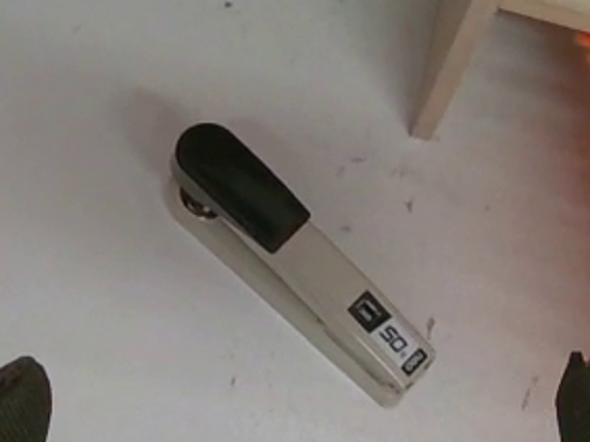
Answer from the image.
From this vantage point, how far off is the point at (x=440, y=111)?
40.3 centimeters
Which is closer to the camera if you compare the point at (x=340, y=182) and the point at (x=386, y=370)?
The point at (x=386, y=370)
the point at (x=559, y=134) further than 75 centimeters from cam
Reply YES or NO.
NO
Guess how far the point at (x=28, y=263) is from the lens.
38.6 centimeters
